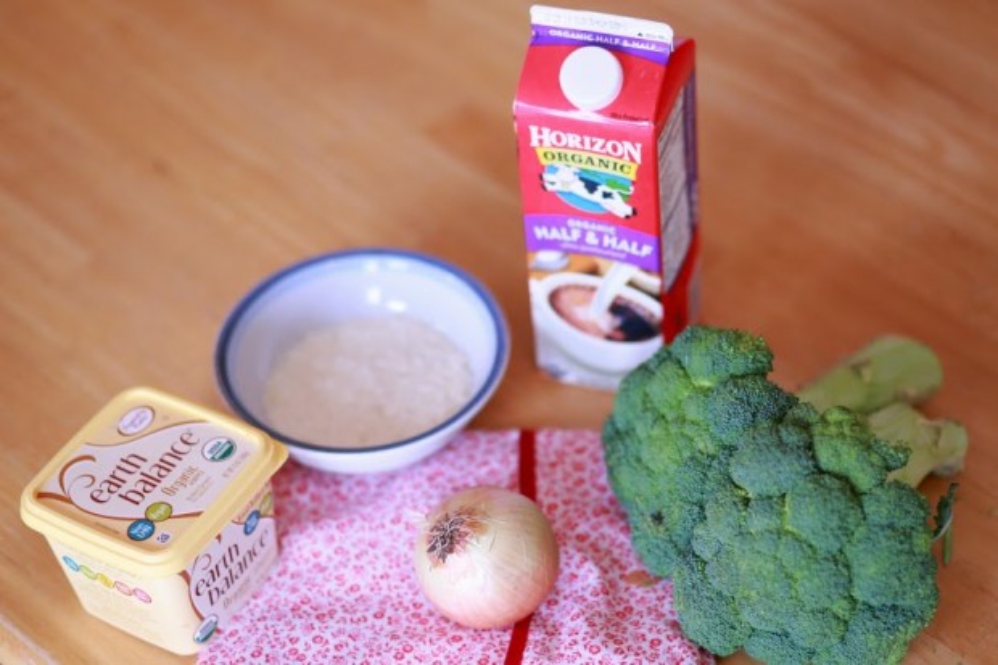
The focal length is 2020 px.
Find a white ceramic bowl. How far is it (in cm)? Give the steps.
Location: (356, 300)
Edge pixels: (218, 355), (504, 326)
Span in the image = sqrt((504 - 218)**2 + (355 - 326)**2) = 287 px
Real span ~ 15.8 cm
Distance from the camera = focal length * real span / span in the image = 2020 * 15.8 / 287 = 111.2 cm
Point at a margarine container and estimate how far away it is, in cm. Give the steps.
Location: (160, 517)
Edge pixels: (102, 411), (224, 623)
Span in the image = sqrt((224 - 102)**2 + (623 - 411)**2) = 245 px
Real span ~ 11.7 cm
Distance from the camera = focal length * real span / span in the image = 2020 * 11.7 / 245 = 96.5 cm
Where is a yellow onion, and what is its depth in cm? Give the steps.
Location: (486, 557)
Edge pixels: (416, 557), (557, 556)
Span in the image = sqrt((557 - 416)**2 + (557 - 556)**2) = 141 px
Real span ~ 6.8 cm
Distance from the camera = focal length * real span / span in the image = 2020 * 6.8 / 141 = 97.4 cm
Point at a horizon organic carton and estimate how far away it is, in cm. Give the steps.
Location: (607, 189)
Edge pixels: (604, 15), (610, 388)
Span in the image = sqrt((610 - 604)**2 + (388 - 15)**2) = 373 px
Real span ~ 19.0 cm
Distance from the camera = focal length * real span / span in the image = 2020 * 19.0 / 373 = 102.9 cm
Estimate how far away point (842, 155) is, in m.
1.215
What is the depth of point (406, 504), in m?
1.046
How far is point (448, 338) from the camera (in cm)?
111.7
